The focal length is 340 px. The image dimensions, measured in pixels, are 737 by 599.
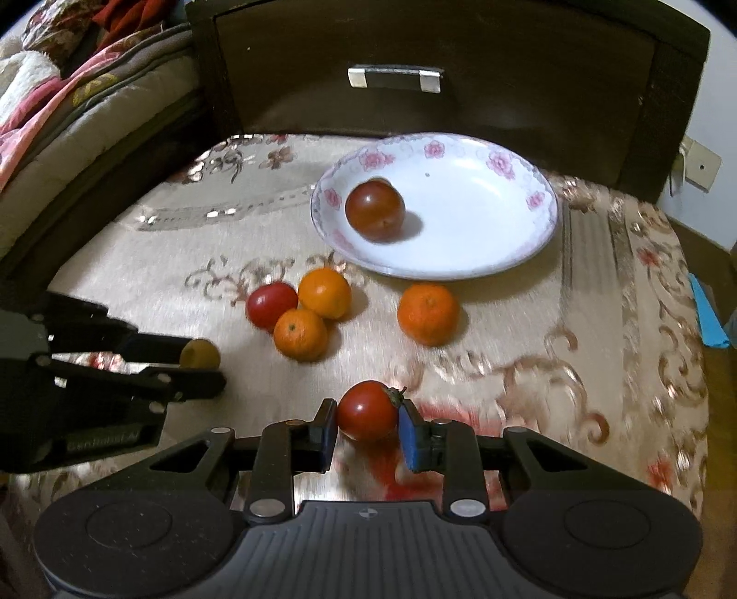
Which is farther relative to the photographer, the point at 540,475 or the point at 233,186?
the point at 233,186

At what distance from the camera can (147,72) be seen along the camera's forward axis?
0.266 m

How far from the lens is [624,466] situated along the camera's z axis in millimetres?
135

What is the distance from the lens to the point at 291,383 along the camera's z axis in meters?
0.194

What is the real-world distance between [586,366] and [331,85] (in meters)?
0.345

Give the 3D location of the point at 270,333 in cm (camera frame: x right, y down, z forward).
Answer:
(-6.6, 0.5, 21.6)

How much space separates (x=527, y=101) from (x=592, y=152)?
76 millimetres

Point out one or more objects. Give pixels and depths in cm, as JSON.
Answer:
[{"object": "dark red tomato", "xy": [376, 210], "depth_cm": 21.8}, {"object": "metal handle", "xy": [394, 78], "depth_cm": 24.9}, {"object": "white flowered plate", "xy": [506, 230], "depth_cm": 23.2}]

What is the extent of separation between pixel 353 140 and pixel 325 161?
4.4 centimetres

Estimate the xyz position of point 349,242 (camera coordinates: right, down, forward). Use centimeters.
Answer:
(-1.5, -5.8, 23.2)

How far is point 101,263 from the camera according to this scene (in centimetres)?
27.4

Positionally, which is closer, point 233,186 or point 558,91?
point 558,91

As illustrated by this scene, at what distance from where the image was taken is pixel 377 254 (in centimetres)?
23.3

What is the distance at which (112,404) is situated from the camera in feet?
0.339

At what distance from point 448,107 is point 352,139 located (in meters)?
0.114

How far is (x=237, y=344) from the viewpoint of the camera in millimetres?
213

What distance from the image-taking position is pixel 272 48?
0.270 m

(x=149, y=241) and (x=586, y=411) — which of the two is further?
(x=149, y=241)
